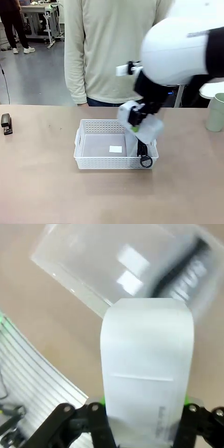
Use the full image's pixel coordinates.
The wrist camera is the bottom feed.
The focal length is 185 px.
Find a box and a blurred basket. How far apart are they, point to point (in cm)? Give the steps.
Box: pixel (147, 361), depth ≈ 8.8 cm
Blurred basket: pixel (68, 259), depth ≈ 35.6 cm
Offset across the image ≈ 21.9 cm
Depth offset = 35.6 - 8.8 = 26.8 cm
Total distance = sqrt(offset across the image^2 + depth offset^2) = sqrt(21.9^2 + 26.8^2) = 34.6 cm
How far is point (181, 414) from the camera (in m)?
0.10
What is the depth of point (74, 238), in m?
0.35
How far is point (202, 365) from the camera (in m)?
0.35
